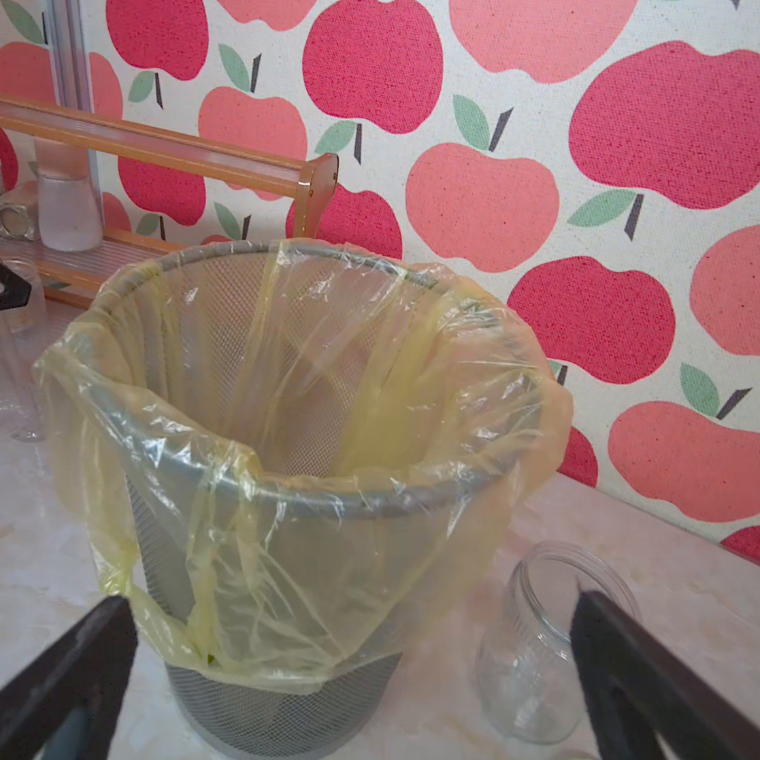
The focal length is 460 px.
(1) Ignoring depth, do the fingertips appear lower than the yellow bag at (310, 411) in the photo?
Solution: Yes
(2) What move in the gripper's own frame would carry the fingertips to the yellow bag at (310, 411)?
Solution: Left by 3.3 centimeters, down by 11.4 centimeters and forward by 25.7 centimeters
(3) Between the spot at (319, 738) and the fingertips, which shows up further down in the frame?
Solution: The spot at (319, 738)
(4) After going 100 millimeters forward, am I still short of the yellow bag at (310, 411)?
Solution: Yes
